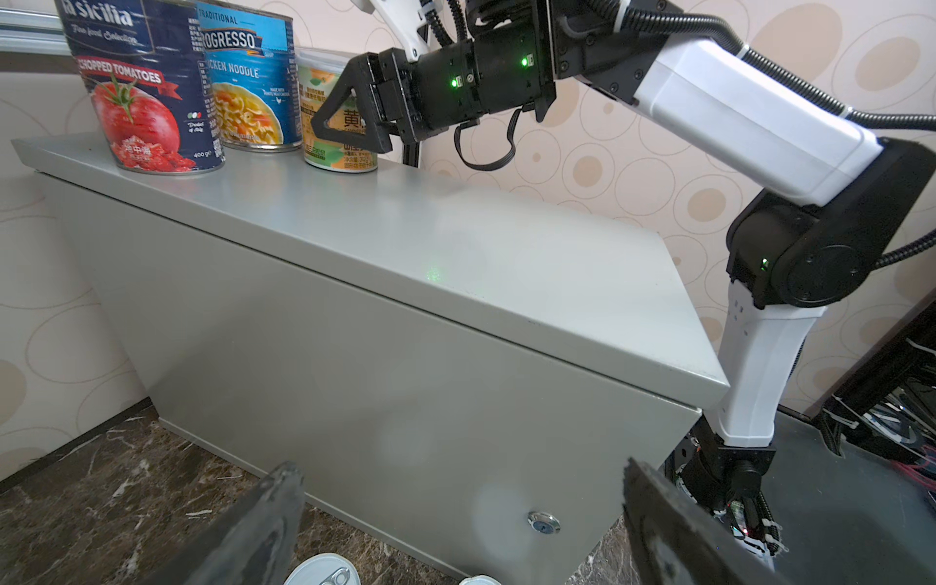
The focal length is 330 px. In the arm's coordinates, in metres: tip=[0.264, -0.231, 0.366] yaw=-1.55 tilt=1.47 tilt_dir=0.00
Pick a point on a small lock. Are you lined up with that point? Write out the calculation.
Small lock: at (542, 522)
Going straight down, the gripper lands at: (455, 505)
Error right in the picture ≈ 0.091 m
Error up in the picture ≈ 0.076 m (as if seen from straight overhead; perspective puts the point's pixel below the landing spot)
Picture right, in the arm's axes = (cos(yaw), sin(yaw)) = (cos(-1.55), sin(-1.55)) = (0.021, -1.000)
Picture up, in the arm's axes = (-sin(yaw), cos(yaw)) = (1.000, 0.021)
Move = error right * picture right + error up * picture up = 0.091 * (0.021, -1.000) + 0.076 * (1.000, 0.021) = (0.078, -0.089) m
New position = tip + move = (0.264, -0.231) + (0.078, -0.089) = (0.342, -0.320) m
Length of the move = sqrt(0.078^2 + (-0.089)^2) = 0.118 m
Lined up (within 0.02 m)? 0.118 >= 0.02, so no
